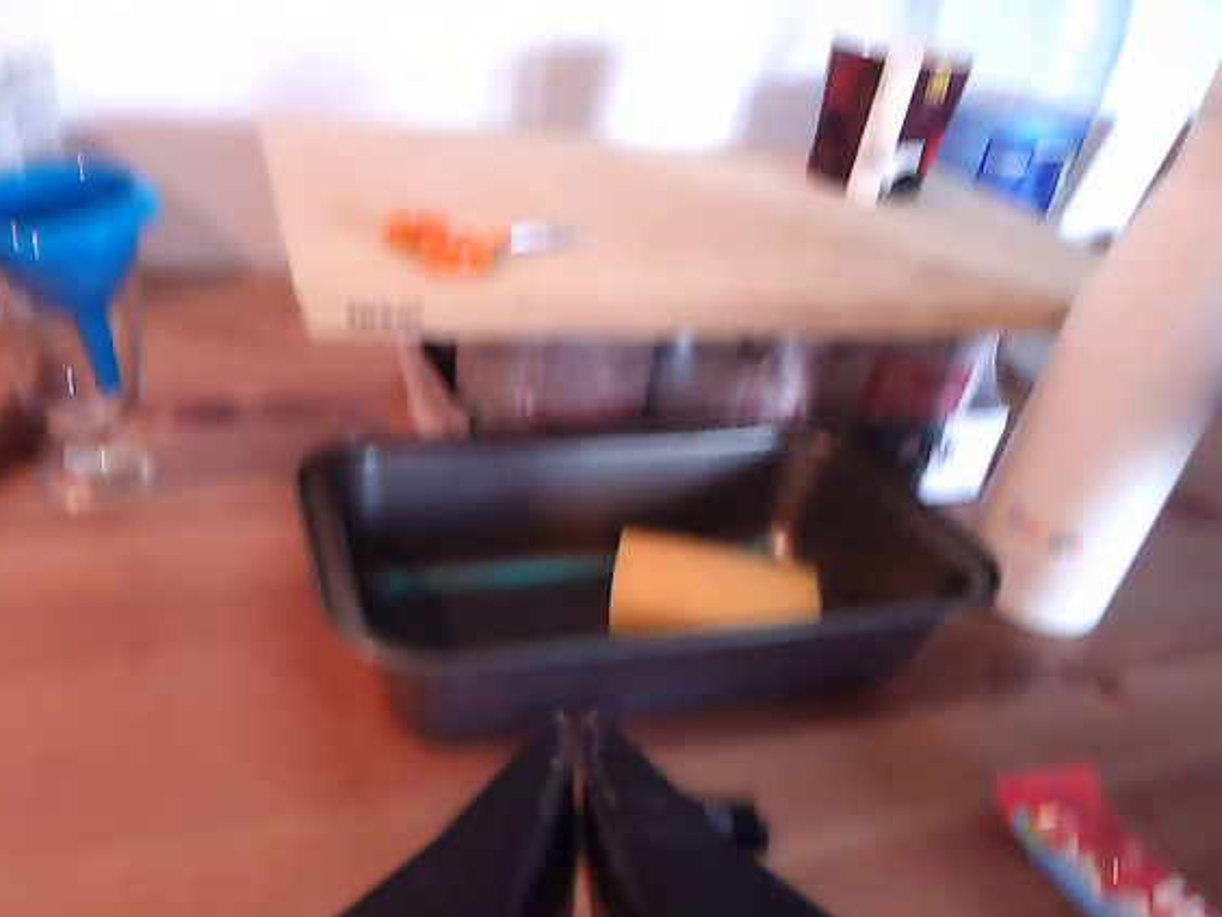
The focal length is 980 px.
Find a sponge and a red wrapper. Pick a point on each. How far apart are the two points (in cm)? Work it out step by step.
Sponge: pixel (707, 588), depth ≈ 43.4 cm
Red wrapper: pixel (1103, 866), depth ≈ 33.8 cm
Gap across the image ≈ 15.0 cm
Depth gap = 43.4 - 33.8 = 9.6 cm
Straight-line distance = sqrt(gap across the image^2 + depth gap^2) = sqrt(15.0^2 + 9.6^2) = 17.8 cm
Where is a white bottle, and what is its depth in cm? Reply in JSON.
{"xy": [1119, 391], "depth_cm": 41.7}
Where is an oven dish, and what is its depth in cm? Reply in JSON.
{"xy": [488, 675], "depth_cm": 32.6}
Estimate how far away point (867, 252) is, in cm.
50.4
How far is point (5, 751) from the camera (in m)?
0.34
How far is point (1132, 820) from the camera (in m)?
0.38
